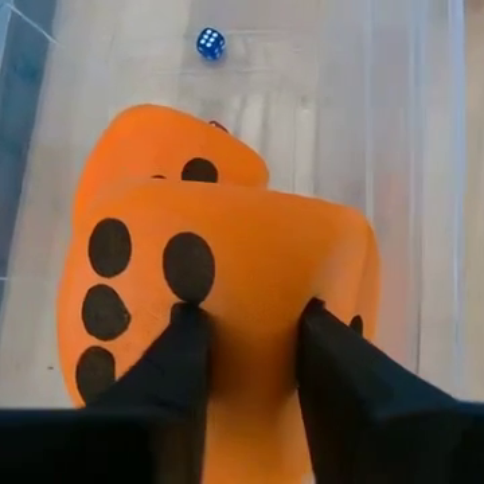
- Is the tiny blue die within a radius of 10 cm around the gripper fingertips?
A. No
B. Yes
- A.
